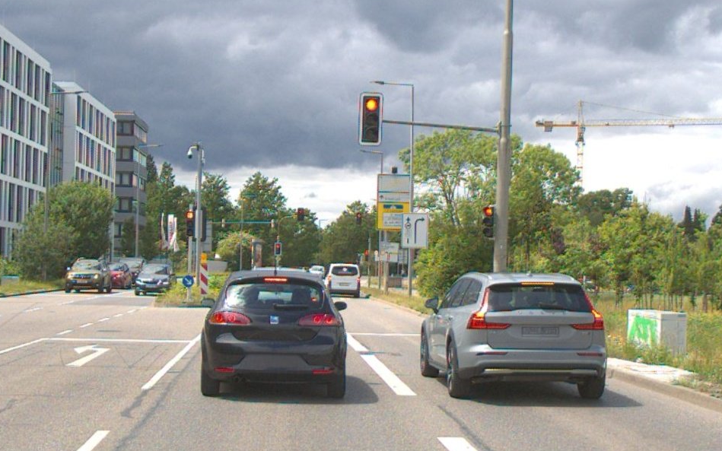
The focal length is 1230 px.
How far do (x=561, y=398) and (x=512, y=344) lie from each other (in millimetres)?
1284

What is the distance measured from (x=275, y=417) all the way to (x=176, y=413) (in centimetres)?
104

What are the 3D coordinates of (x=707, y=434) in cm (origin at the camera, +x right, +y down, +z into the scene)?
(330, 191, 1183)

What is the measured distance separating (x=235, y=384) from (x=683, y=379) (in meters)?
5.73

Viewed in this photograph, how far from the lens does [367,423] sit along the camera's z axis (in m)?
12.3

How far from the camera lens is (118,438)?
10.8 metres

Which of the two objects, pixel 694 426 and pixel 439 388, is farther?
pixel 439 388

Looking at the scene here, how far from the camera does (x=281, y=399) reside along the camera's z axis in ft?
46.3

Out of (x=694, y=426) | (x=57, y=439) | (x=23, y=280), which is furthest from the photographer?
(x=23, y=280)

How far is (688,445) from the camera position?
11.2 metres

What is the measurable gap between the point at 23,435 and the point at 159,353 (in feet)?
33.1

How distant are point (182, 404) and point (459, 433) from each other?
340 centimetres

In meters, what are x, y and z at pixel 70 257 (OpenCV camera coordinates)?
(-15.65, 1.62, 65.50)

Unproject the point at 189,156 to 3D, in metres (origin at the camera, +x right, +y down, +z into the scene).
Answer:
(-7.15, -2.76, 51.24)

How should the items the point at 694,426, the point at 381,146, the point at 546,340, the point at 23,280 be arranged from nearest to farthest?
1. the point at 694,426
2. the point at 546,340
3. the point at 381,146
4. the point at 23,280

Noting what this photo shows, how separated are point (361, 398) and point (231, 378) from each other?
1.72 m

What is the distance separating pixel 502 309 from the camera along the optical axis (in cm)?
1420

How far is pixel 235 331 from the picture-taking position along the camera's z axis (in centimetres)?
1387

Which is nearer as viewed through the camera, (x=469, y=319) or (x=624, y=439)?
(x=624, y=439)

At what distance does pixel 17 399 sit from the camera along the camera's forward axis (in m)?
13.6

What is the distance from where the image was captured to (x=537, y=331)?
14.1 metres

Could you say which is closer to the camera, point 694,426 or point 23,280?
point 694,426

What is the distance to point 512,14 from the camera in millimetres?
35133
